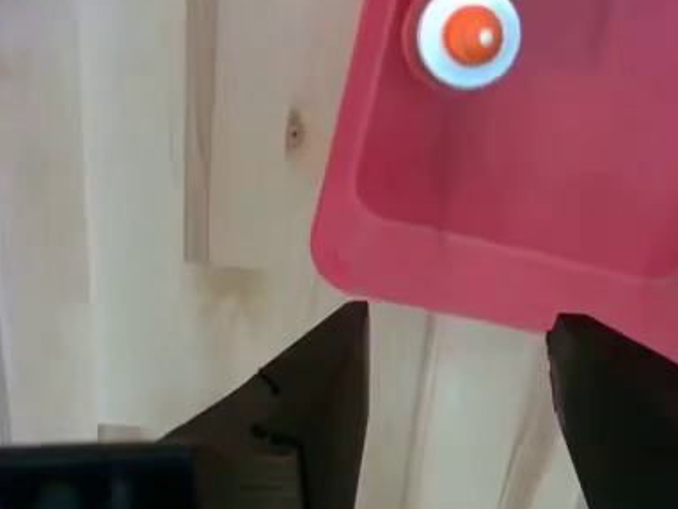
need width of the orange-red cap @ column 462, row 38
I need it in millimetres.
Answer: 15 millimetres
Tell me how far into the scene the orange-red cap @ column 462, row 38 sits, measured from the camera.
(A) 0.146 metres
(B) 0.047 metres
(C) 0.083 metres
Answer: A
